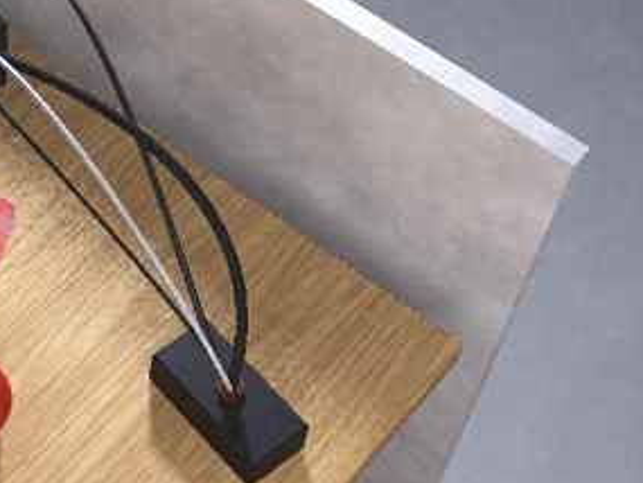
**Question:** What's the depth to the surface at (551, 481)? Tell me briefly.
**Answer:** It's about 7.6 ft away.

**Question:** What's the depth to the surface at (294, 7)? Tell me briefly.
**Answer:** It's about 4.2 ft away.

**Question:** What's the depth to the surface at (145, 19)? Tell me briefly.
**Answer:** It's about 4.6 ft away.

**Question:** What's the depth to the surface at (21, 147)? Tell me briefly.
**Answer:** It's about 4.5 ft away.

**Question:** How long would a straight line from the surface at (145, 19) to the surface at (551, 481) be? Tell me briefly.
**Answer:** My estimate is 3.6 ft.

